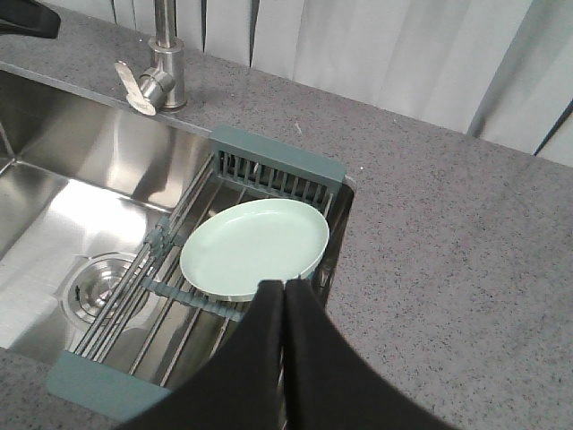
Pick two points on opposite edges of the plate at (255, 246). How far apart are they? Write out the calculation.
Actual span: about 18.0 cm
Endpoints: (184, 276), (325, 219)
Span in pixels = sqrt((325 - 184)^2 + (276 - 219)^2) = 152 px
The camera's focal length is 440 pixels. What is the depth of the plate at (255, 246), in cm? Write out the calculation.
Depth = focal length * actual span / span in pixels = 440 * 18.0 / 152 = 52.1 cm
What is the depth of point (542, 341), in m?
0.466
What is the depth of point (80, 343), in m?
0.410
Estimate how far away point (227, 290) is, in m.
0.495
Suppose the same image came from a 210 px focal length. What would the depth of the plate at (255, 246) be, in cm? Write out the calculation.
Depth = focal length * actual span / span in pixels = 210 * 18.0 / 152 = 24.9 cm
